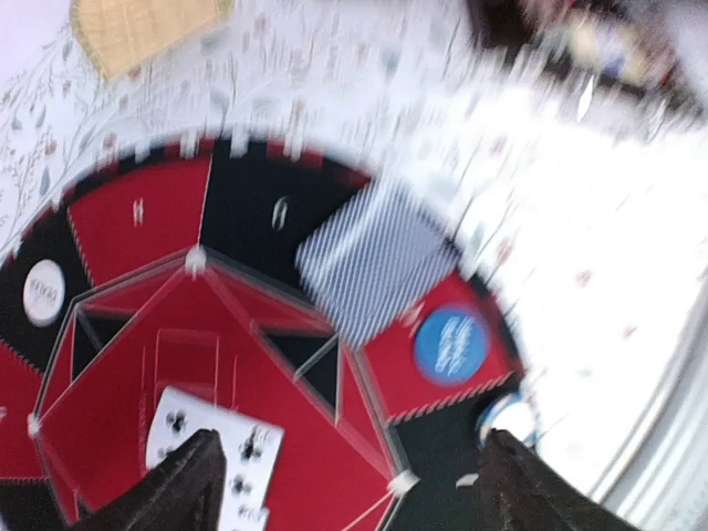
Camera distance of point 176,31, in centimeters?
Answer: About 26.9 centimeters
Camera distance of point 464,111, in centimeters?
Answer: About 28.5 centimeters
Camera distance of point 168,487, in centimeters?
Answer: About 6.2 centimeters
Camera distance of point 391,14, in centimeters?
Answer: About 30.9 centimeters
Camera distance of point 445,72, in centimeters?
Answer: About 29.4 centimeters
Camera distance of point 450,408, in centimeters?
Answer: About 22.9 centimeters
